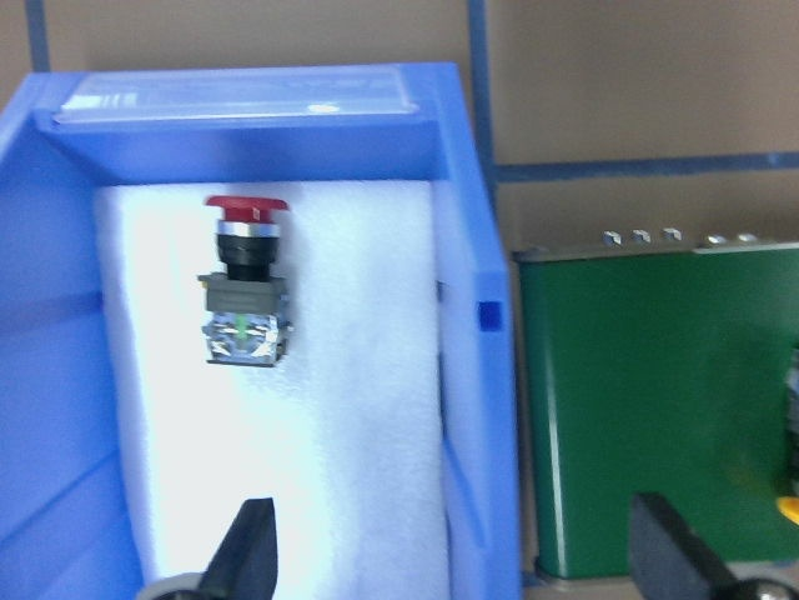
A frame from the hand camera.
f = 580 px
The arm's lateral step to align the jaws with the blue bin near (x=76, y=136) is 0.158 m to the left.
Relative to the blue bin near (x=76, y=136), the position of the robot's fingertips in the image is lower.
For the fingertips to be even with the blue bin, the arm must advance 0.108 m.
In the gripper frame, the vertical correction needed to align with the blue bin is 0.119 m up.
